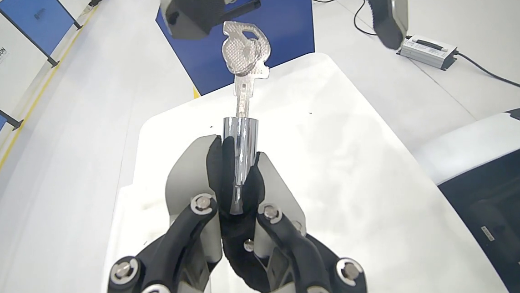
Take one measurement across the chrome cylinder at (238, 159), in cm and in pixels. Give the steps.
Real size ≈ 5.0 cm
Edge pixels: (237, 214), (240, 117)
Size in the image = √((240 - 237)² + (214 - 117)²) = 97 px
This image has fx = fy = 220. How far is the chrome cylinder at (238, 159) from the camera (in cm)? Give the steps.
Depth = focal length · real size / size in the image = 220 · 5.0 / 97 = 11.3 cm
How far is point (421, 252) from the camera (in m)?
0.297
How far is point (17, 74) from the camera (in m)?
2.786
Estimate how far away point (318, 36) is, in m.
1.664
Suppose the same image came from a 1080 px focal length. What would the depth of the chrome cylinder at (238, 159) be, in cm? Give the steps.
Depth = focal length · real size / size in the image = 1080 · 5.0 / 97 = 55.7 cm
